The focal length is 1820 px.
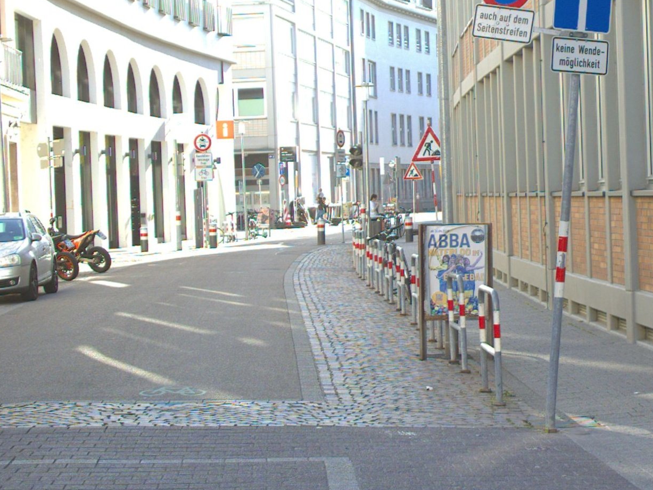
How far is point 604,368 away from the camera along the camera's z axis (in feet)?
51.0

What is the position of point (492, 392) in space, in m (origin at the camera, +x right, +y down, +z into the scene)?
(1.30, 1.14, 14.23)

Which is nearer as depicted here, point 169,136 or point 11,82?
point 11,82

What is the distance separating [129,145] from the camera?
2550 inches

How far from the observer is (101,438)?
11.6 meters

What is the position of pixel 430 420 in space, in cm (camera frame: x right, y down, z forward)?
(73, 122, 1279)

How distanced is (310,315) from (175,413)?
10.3 metres

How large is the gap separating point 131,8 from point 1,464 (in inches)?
2155

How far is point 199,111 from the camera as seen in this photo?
73.1 meters

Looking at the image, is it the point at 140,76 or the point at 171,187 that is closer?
the point at 140,76

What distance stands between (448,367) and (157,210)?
53.1 meters

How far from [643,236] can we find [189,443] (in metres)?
7.07

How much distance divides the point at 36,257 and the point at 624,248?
1320cm

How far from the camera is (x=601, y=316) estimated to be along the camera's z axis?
19.7 meters

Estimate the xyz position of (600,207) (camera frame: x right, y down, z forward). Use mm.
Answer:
(3015, -406, 19989)

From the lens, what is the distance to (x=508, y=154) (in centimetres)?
3097

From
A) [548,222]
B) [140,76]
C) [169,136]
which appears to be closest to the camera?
[548,222]

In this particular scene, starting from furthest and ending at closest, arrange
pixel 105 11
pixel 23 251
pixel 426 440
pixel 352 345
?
pixel 105 11
pixel 23 251
pixel 352 345
pixel 426 440

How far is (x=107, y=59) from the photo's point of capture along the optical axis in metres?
60.4

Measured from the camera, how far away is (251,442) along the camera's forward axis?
11.4 metres

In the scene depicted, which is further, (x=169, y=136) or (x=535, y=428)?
(x=169, y=136)

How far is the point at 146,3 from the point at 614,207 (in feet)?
162

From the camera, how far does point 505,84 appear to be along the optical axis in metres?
30.9
